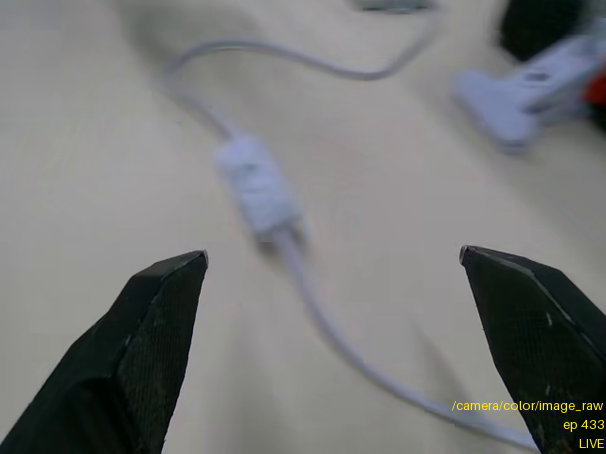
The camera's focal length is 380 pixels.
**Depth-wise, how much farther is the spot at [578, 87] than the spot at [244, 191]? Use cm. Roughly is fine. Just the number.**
6

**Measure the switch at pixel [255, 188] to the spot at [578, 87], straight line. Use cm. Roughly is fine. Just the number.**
24

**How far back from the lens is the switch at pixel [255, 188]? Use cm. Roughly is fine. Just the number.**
19

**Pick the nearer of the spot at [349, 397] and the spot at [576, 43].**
spot at [349, 397]

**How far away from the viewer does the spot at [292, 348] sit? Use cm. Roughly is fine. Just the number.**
16

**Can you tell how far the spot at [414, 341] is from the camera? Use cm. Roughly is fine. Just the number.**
16

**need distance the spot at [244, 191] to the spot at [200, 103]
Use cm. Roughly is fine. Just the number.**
10

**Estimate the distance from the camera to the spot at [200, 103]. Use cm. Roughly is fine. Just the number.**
26

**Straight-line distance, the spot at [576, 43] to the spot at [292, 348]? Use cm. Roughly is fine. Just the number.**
28

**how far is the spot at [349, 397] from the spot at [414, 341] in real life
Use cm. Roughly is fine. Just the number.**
4

